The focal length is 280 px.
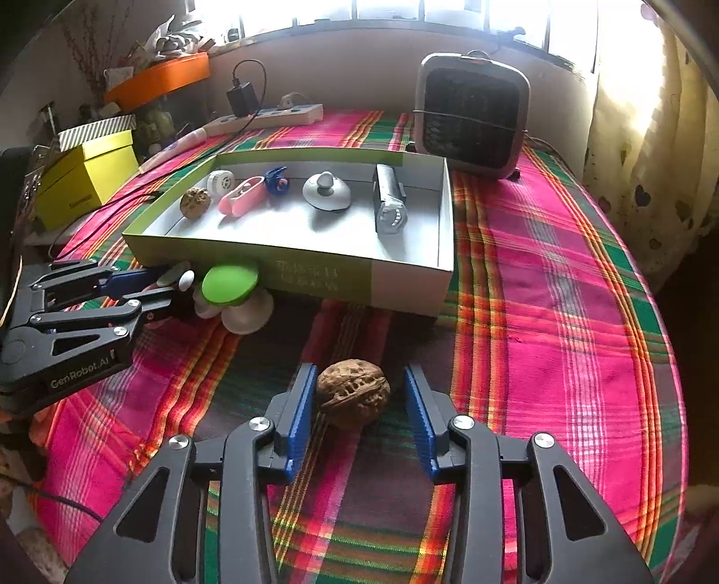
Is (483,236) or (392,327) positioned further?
(483,236)

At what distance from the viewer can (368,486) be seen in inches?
3.79

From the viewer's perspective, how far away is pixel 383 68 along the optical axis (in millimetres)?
422

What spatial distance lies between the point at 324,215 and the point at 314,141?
7.83 inches

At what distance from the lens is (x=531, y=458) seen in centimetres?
5.7

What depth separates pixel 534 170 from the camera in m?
0.296

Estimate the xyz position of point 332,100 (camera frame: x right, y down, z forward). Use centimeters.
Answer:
(-5.5, -44.2, 49.2)

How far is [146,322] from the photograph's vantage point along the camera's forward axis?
12.0 cm

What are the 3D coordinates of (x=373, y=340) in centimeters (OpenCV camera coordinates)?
(0.8, 2.0, 14.1)

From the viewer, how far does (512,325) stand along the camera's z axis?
143 millimetres

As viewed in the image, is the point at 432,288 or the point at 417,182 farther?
the point at 417,182

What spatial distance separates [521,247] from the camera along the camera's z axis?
0.186m

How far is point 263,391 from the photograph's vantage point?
124 mm

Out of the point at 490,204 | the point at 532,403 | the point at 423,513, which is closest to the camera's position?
the point at 423,513

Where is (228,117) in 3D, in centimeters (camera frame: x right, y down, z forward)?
(-27.6, -39.5, 44.8)

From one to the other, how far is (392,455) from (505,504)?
59mm

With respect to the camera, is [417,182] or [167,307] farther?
[417,182]

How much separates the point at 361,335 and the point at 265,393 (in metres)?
0.057

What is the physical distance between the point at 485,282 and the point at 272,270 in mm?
130

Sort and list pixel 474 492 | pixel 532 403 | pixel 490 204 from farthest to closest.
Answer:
pixel 490 204, pixel 532 403, pixel 474 492

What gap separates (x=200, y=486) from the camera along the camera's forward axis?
5.8 cm

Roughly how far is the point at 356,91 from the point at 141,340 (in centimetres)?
59.4

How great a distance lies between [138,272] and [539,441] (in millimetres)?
225
